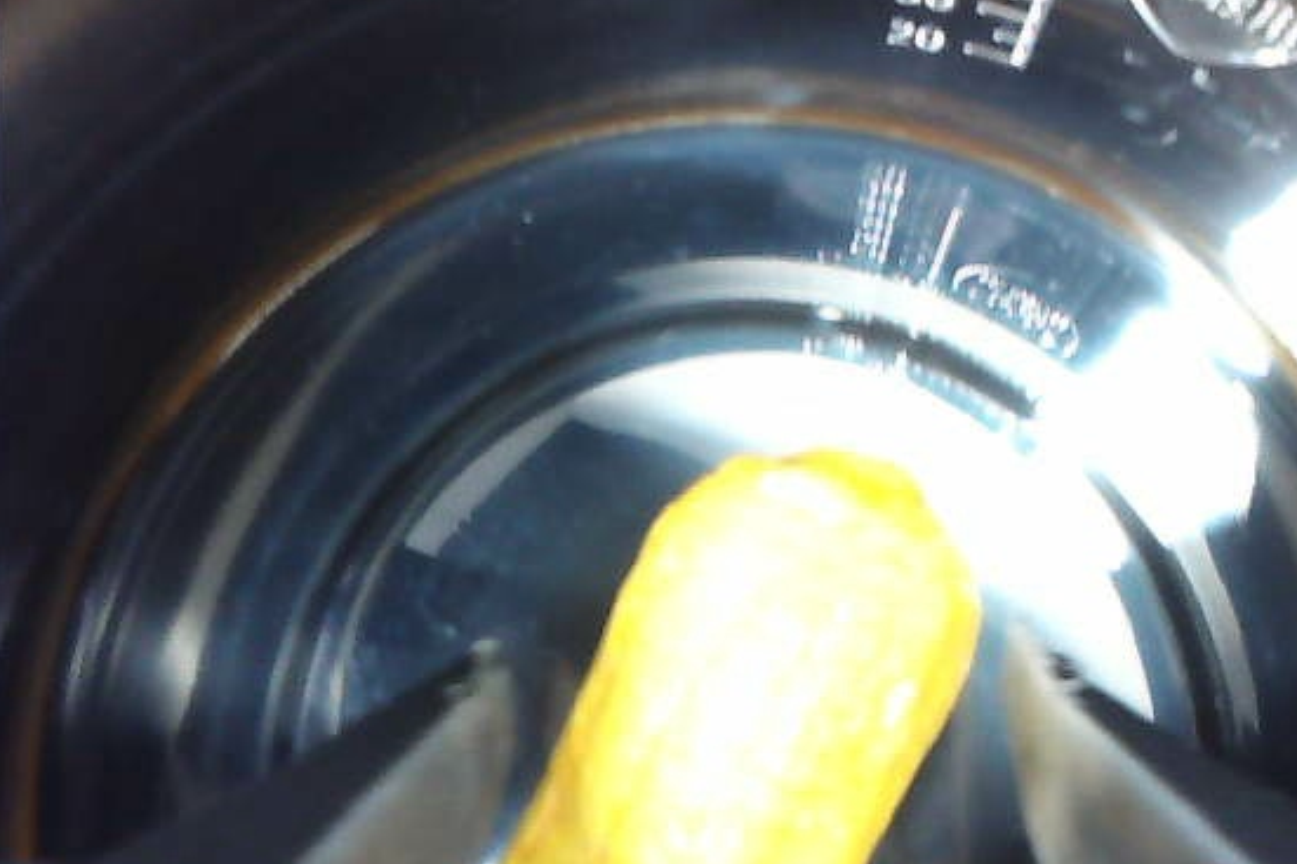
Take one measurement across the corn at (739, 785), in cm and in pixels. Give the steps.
True size ≈ 3.8 cm
Opposite edges: (570, 709), (874, 847)
Size in the image = sqrt((874 - 570)^2 + (847 - 709)^2) = 334 px
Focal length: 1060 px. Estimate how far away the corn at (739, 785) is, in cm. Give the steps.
Distance = focal length * true size / size in the image = 1060 * 3.8 / 334 = 12.1 cm
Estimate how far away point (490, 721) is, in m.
0.120
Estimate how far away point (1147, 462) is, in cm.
15.7
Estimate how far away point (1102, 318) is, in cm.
15.7
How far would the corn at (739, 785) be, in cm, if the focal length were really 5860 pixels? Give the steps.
Distance = focal length * true size / size in the image = 5860 * 3.8 / 334 = 66.7 cm
